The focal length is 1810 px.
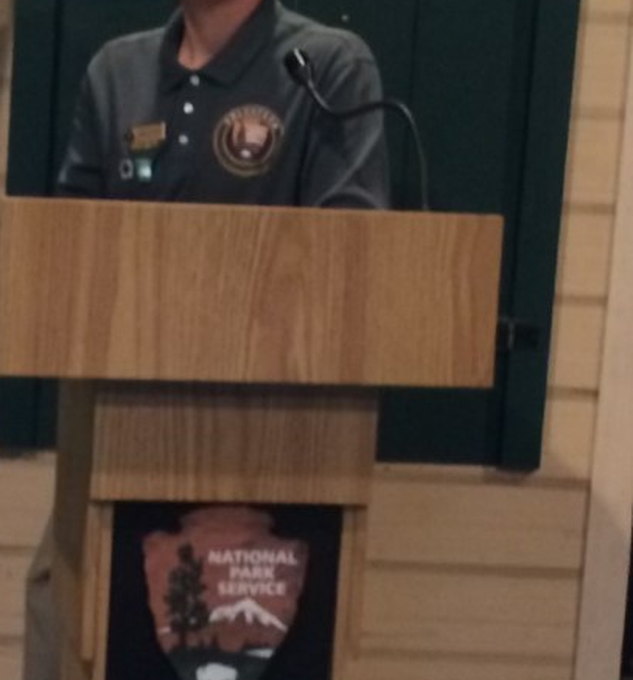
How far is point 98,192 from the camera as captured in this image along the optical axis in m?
2.25

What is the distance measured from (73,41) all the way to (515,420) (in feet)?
2.85

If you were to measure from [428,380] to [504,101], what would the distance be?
875 millimetres

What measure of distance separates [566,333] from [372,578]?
0.47m

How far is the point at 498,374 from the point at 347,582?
0.78 metres

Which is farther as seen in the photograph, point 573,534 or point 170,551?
point 573,534

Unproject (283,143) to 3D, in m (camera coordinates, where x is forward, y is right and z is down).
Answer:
(2.12, -0.04, -0.23)

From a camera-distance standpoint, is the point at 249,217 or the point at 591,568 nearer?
the point at 249,217

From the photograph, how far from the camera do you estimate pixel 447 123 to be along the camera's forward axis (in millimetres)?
2675

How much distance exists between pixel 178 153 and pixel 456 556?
948mm

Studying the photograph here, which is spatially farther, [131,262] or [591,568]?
[591,568]

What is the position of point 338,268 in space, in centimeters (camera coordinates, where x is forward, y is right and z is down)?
(188, 2, -7)

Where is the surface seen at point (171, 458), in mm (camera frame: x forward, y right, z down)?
(1953, -155, 126)

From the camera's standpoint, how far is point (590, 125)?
273cm

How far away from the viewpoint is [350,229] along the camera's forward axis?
1.87m

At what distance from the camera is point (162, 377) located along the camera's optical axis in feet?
6.16

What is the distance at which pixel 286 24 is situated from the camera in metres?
2.19

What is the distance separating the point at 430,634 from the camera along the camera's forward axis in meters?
2.84

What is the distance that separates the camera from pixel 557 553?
2.83m

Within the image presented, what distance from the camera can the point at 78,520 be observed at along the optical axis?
6.78 ft

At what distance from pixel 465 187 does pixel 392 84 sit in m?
0.19
